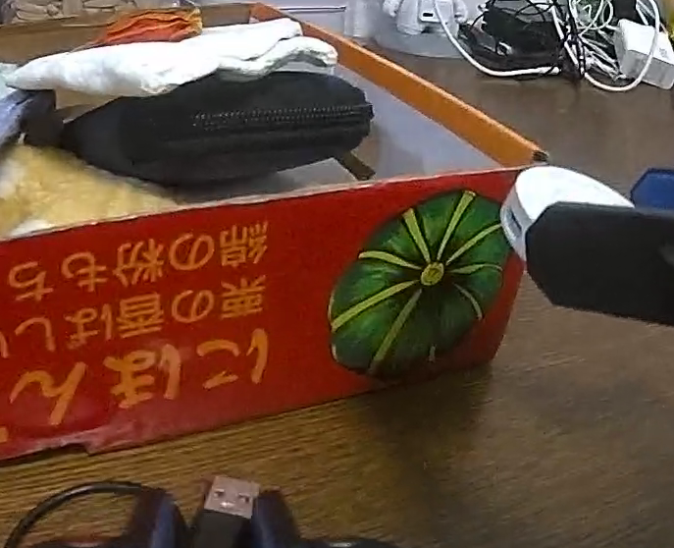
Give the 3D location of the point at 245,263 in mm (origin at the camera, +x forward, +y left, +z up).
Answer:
(170, 21, 2)

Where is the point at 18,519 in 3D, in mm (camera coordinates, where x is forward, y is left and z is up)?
(161, 78, -60)

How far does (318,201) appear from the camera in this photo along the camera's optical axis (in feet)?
0.559

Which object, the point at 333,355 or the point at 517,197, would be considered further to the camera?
the point at 333,355

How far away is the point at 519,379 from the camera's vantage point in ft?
0.769

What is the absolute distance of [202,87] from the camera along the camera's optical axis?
179 mm

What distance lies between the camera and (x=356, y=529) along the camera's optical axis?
0.574 ft

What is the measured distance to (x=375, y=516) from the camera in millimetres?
179

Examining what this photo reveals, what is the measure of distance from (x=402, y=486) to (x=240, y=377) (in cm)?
5.2

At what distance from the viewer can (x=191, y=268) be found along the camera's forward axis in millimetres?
164

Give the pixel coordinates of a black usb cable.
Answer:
(221, 520)

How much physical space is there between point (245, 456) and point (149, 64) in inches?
4.07

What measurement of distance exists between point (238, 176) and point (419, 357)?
0.249ft

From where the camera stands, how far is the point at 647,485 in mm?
198

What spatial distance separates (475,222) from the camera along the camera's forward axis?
19.9cm

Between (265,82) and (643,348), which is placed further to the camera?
(643,348)

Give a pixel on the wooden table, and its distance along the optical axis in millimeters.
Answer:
(564,511), 187 millimeters

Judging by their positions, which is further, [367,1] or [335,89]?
[367,1]

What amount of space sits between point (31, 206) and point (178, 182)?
4.0cm
